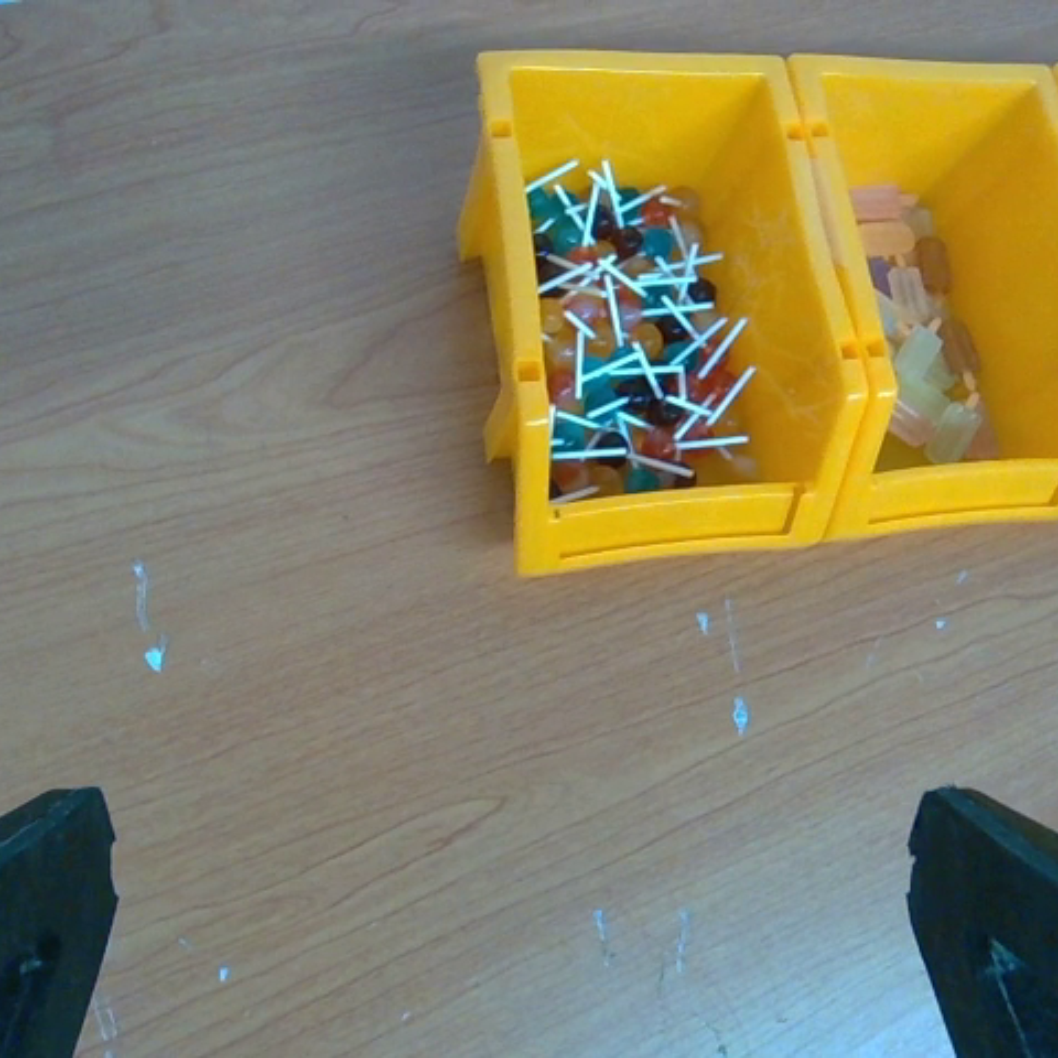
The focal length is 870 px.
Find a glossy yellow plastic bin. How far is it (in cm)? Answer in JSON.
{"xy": [706, 122], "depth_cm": 33.7}
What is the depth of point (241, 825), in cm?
29.4
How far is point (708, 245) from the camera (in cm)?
37.0
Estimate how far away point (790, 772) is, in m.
0.333
